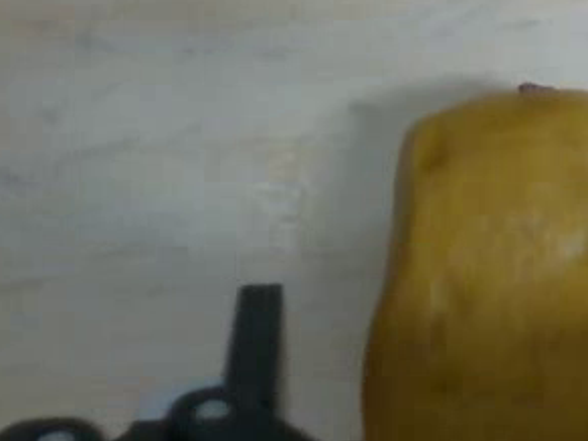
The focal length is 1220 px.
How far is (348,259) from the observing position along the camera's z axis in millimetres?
247

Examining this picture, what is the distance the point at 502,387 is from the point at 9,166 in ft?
0.368

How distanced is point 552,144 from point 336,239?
5.9cm

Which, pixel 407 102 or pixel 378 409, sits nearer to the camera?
pixel 378 409

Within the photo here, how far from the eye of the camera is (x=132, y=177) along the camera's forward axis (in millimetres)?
250

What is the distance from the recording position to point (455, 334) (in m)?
0.200

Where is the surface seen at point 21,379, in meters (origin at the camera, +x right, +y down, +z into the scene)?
(-0.054, 0.031, 0.247)

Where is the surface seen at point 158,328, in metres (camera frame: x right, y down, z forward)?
(-0.027, 0.022, 0.247)

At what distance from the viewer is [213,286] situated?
0.247 metres

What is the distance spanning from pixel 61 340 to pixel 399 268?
7.8cm

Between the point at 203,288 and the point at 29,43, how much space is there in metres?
0.062

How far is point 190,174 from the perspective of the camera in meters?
0.249

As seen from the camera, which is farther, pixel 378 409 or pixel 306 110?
pixel 306 110

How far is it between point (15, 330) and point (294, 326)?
56 mm

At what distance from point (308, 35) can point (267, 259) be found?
0.155 feet

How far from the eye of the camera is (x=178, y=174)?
249mm

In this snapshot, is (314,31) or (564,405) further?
(314,31)

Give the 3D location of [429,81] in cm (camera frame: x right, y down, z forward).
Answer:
(2.8, -2.9, 25.0)

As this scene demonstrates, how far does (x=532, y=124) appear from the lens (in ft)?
0.673

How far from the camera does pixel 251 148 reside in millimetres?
250

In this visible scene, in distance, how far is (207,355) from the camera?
0.808 ft
